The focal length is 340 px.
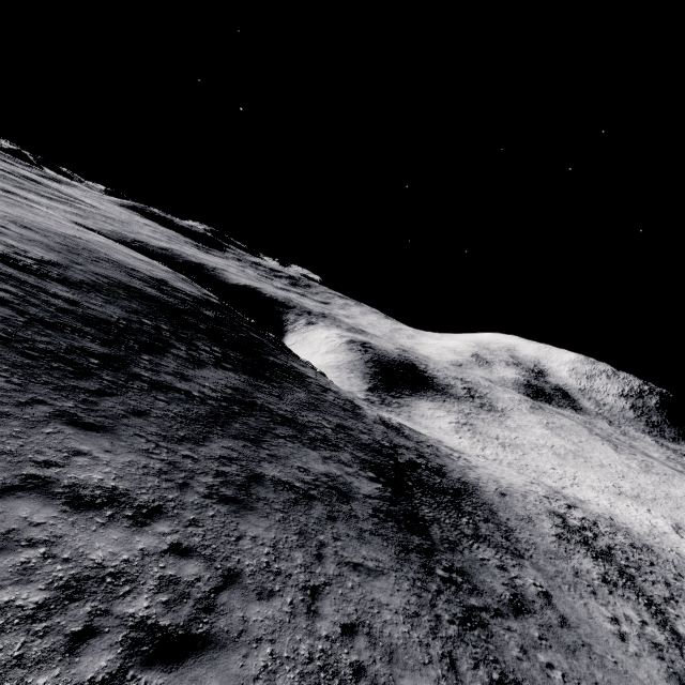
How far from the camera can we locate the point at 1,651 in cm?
414

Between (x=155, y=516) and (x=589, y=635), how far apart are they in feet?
61.5

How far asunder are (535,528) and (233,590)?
25564mm

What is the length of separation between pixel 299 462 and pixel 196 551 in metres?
7.04

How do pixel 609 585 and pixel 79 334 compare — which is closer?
pixel 79 334

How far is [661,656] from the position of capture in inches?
639

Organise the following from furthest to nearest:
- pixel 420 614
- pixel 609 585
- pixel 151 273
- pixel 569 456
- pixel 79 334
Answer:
1. pixel 569 456
2. pixel 151 273
3. pixel 609 585
4. pixel 79 334
5. pixel 420 614

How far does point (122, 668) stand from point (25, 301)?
13096 millimetres

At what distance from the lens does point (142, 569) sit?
6.14 metres

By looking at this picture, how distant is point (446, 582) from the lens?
12.4m

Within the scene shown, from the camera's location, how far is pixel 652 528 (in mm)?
41906

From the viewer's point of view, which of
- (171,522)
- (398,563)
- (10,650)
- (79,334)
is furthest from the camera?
(79,334)

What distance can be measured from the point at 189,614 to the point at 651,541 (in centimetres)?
4848

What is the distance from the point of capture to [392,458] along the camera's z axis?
22.3 m

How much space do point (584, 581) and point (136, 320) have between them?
29290 millimetres

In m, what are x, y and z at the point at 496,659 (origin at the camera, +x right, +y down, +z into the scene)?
(4.42, 9.14, 9.86)

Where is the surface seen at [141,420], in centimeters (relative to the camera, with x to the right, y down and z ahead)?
(-603, 233, 1030)

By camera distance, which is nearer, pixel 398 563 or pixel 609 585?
pixel 398 563

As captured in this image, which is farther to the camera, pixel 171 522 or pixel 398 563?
pixel 398 563

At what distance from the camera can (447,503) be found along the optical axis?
67.9 feet

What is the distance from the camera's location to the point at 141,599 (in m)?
5.66

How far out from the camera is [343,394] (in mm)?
32000

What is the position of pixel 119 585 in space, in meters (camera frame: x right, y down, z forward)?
(-3.68, 4.02, 5.65)
